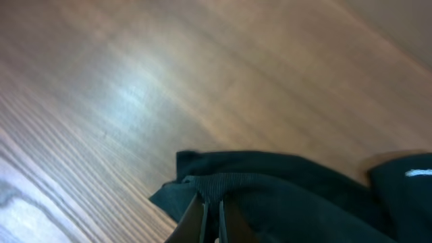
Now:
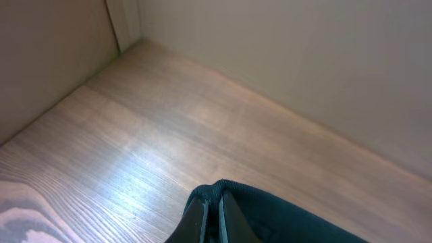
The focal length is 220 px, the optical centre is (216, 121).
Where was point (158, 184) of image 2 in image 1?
[142, 95]
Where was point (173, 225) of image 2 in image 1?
[158, 154]
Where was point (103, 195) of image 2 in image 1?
[60, 99]
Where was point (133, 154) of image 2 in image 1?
[109, 45]
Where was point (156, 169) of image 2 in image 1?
[141, 72]
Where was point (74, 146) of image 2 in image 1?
[17, 20]
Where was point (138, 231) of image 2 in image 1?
[107, 155]
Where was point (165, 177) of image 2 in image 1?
[154, 86]
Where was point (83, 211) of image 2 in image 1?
[29, 117]
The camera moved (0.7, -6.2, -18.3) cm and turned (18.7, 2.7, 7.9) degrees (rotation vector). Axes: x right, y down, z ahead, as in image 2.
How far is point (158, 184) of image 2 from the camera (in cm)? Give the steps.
Same point in image 1: (142, 95)
Lens distortion: small
Corrected for the turn = (142, 95) rotated by (-18.7, -2.7, -7.9) degrees = (130, 179)
Disparity in x = 130 - 158 = -28 px
Pixels from centre = 130 - 216 = -86 px
Depth = (focal length × move right - pixels from centre × move ahead) / disparity = (220 × 0.7 - (-86) × (-18.3)) / (-28) = (154 - 1573.8) / (-28) = -1419.8 / (-28) = 50.7 cm
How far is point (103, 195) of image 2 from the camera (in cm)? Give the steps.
Same point in image 1: (60, 99)
Lens distortion: small
Corrected for the turn = (60, 99) rotated by (-18.7, -2.7, -7.9) degrees = (41, 197)
Disparity in x = 41 - 103 = -62 px
Pixels from centre = 41 - 216 = -175 px
Depth = (focal length × move right - pixels from centre × move ahead) / disparity = (220 × 0.7 - (-175) × (-18.3)) / (-62) = (154 - 3202.5) / (-62) = -3048.5 / (-62) = 49.2 cm
